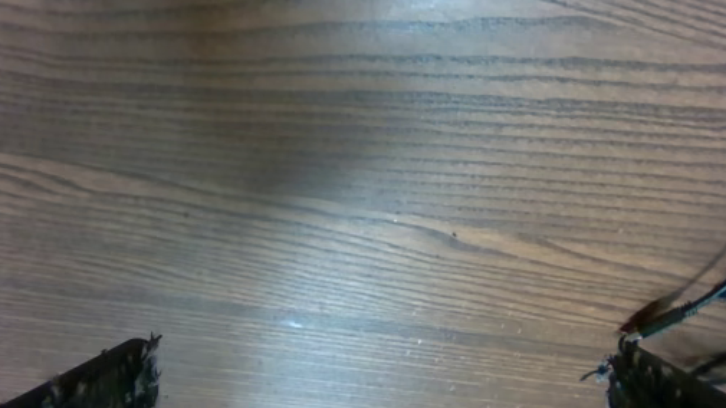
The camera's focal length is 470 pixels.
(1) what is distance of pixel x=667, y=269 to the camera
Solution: 28.3cm.
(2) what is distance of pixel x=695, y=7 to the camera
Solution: 21.9cm.
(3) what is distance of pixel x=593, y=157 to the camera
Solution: 24.9cm.
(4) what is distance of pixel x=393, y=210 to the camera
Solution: 25.6cm.
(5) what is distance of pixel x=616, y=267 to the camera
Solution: 28.0cm.
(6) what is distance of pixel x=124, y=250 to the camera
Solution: 25.8cm.
